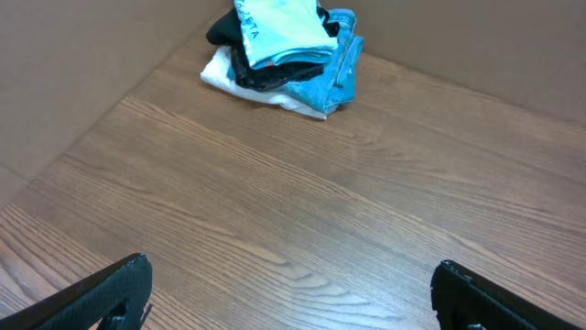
Question: How far from the camera would you say the spot at x=551, y=220 is? Roughly is fine.
Answer: 52 centimetres

Question: From where this photo was taken, how far away is the spot at x=522, y=35? Roughly is fine.
Answer: 56 centimetres

Question: Find how much deeper the spot at x=479, y=101 is than the spot at x=512, y=203 in this image. Roughly is fine.
Answer: 13 centimetres

Question: How far is the spot at x=551, y=154 from where the picture was taken? Roughly is fine.
Answer: 59 centimetres

Question: Tell me the distance from the viewpoint to the spot at x=117, y=70. Roughly is fine.
Answer: 59 centimetres

